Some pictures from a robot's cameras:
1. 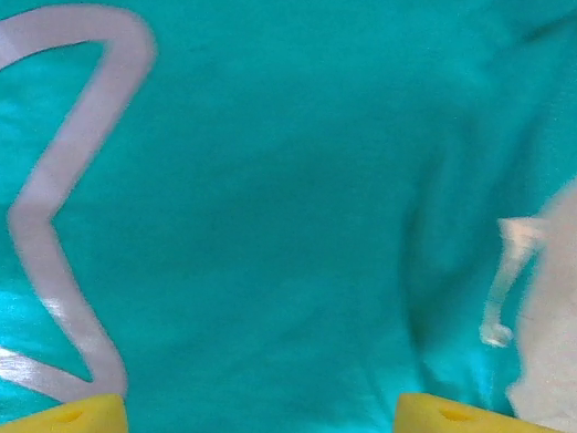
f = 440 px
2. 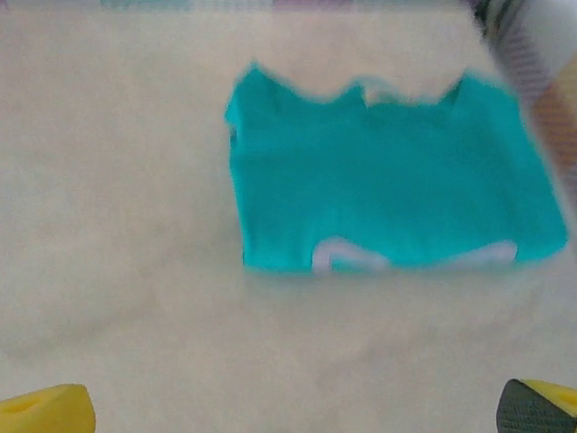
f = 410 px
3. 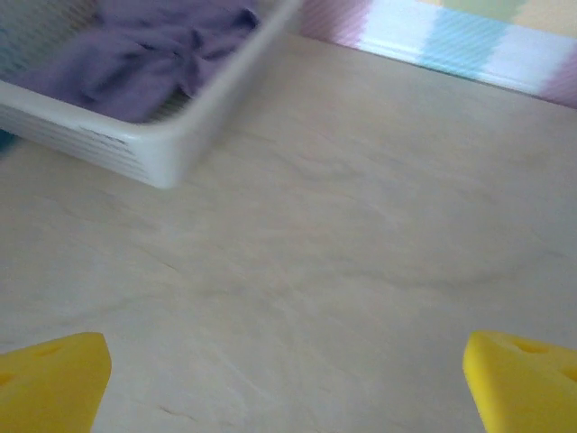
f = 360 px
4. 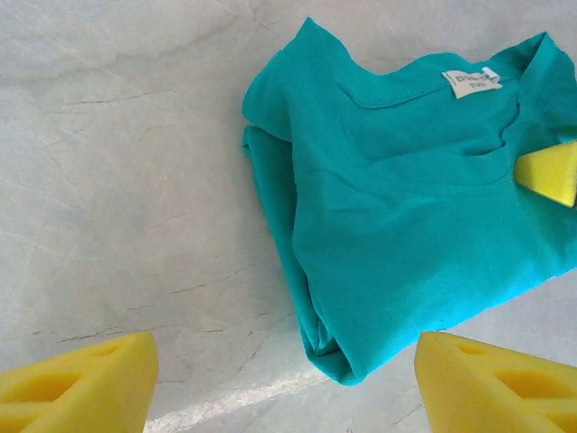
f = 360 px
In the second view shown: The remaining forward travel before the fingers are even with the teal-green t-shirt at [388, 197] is 7.1 inches.
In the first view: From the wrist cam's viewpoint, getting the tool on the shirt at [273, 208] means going up.
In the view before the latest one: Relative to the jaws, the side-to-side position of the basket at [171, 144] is 3.0 inches left.
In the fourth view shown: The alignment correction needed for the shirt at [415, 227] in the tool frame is 2.2 inches right and 0.1 inches up.
